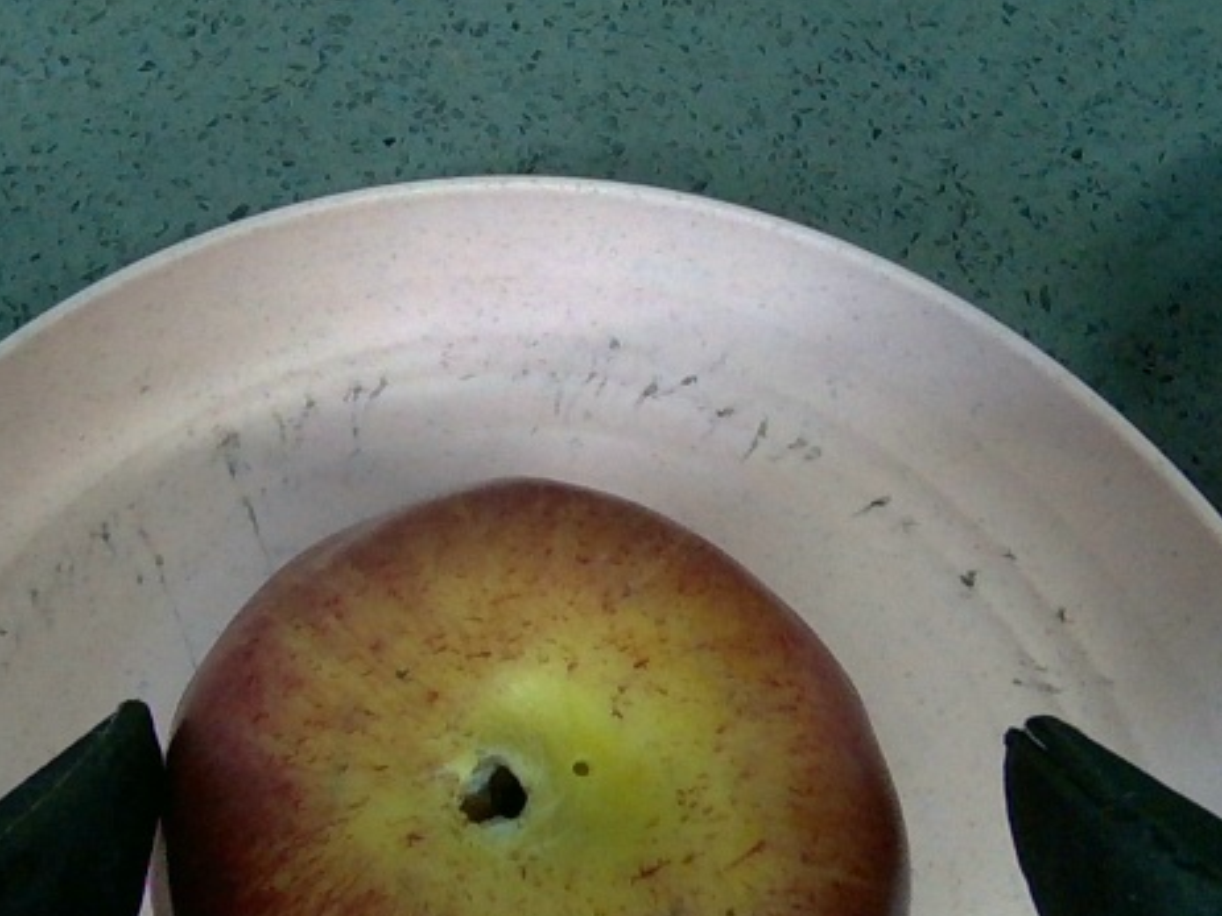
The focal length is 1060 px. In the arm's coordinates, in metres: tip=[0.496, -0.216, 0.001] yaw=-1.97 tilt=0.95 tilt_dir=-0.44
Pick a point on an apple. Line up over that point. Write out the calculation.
Apple: at (537, 861)
Where the gripper would land: (570, 749)
Error right in the picture ≈ -0.006 m
Error up in the picture ≈ -0.012 m
Picture right, in the arm's axes = (cos(yaw), sin(yaw)) = (cos(-1.97), sin(-1.97)) = (-0.389, -0.921)
Picture up, in the arm's axes = (-sin(yaw), cos(yaw)) = (0.921, -0.389)
Move = error right × picture right + error up × picture up = -0.006 × (-0.389, -0.921) + (-0.012) × (0.921, -0.389) = (-0.009, 0.010) m
Target = tip + move = (0.496, -0.216) + (-0.009, 0.010) = (0.487, -0.206) m
Distance to move = √((-0.009)² + 0.010²) = 0.013 m
Already lined up (within 0.02 m)? 0.013 < 0.02, so yes
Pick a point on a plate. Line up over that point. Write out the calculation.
Plate: at (32, 563)
Where the gripper would land: (570, 749)
Error right in the picture ≈ -0.072 m
Error up in the picture ≈ 0.036 m
Picture right, in the arm's axes = (cos(yaw), sin(yaw)) = (cos(-1.97), sin(-1.97)) = (-0.389, -0.921)
Picture up, in the arm's axes = (-sin(yaw), cos(yaw)) = (0.921, -0.389)
Move = error right × picture right + error up × picture up = -0.072 × (-0.389, -0.921) + 0.036 × (0.921, -0.389) = (0.061, 0.052) m
Target = tip + move = (0.496, -0.216) + (0.061, 0.052) = (0.557, -0.164) m
Distance to move = √(0.061² + 0.052²) = 0.080 m
Already lined up (within 0.02 m)? 0.080 ≥ 0.02, so no
